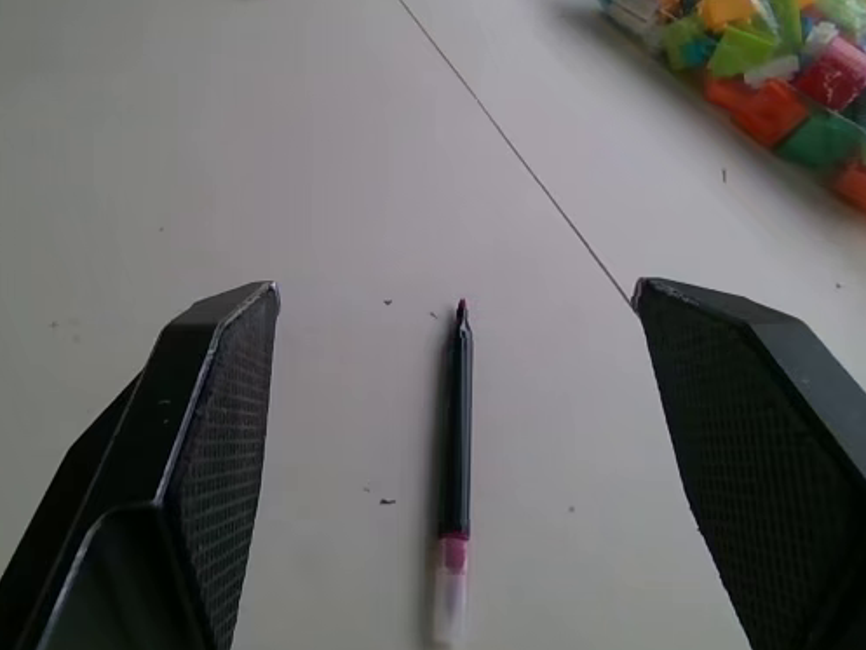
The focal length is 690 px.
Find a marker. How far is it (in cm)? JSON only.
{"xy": [453, 530], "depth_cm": 22.1}
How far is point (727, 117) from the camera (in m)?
0.469
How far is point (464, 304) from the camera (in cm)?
28.6
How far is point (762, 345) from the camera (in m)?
0.072
